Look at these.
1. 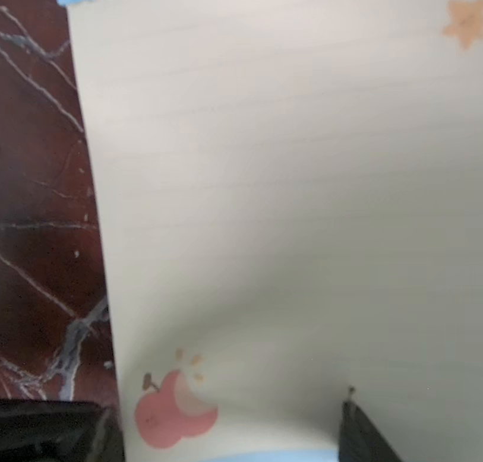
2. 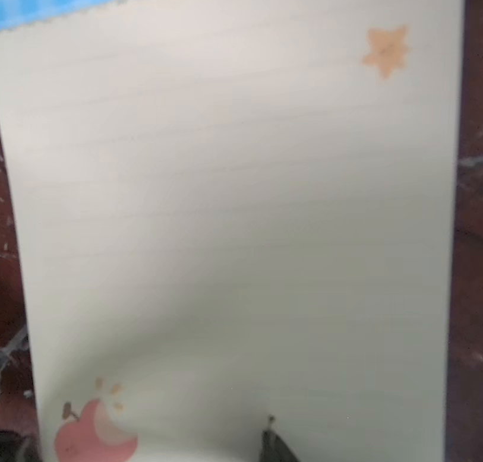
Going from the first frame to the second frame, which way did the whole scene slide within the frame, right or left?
left

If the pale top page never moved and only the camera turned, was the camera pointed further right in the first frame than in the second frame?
no

